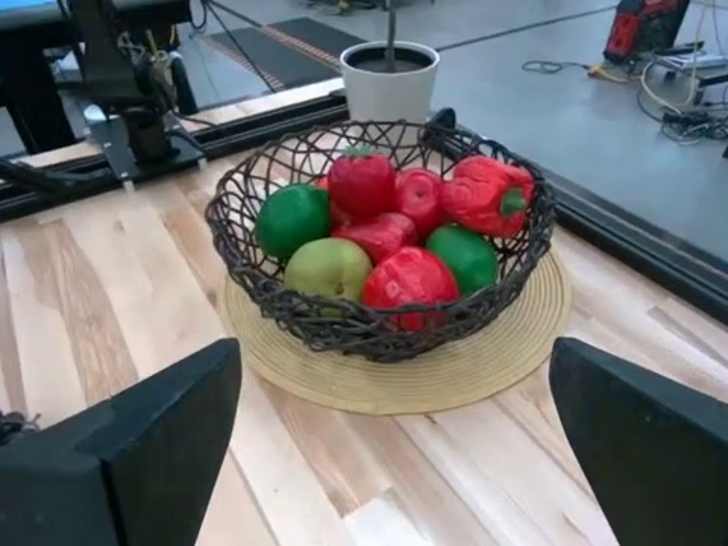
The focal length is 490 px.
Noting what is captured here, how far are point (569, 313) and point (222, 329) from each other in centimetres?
34.1

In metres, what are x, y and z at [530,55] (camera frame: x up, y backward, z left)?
(1.613, -3.645, -1.229)

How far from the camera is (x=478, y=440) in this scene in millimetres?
383

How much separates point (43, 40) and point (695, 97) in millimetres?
3204

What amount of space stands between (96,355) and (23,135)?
81.1 centimetres

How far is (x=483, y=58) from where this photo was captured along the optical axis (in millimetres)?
3626

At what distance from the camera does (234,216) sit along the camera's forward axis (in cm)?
49.0

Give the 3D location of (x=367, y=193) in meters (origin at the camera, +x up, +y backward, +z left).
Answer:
(0.075, -0.463, -0.003)

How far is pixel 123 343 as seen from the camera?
1.517 feet

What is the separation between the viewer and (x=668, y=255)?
52.8 cm

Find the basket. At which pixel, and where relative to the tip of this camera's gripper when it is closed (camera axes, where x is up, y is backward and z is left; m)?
(376, 228), offset (0.061, -0.356, -0.004)

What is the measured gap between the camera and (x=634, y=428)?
0.257 ft

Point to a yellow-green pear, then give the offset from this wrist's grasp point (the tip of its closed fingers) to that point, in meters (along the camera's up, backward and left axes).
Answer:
[328, 270], offset (0.021, -0.316, 0.039)

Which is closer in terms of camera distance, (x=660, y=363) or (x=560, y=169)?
(x=660, y=363)

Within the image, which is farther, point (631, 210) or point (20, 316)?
point (631, 210)

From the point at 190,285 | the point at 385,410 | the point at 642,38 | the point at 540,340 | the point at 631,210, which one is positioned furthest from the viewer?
the point at 642,38

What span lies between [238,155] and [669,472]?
2.415ft

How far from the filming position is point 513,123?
2.810 meters

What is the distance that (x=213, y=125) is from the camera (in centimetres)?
79.5
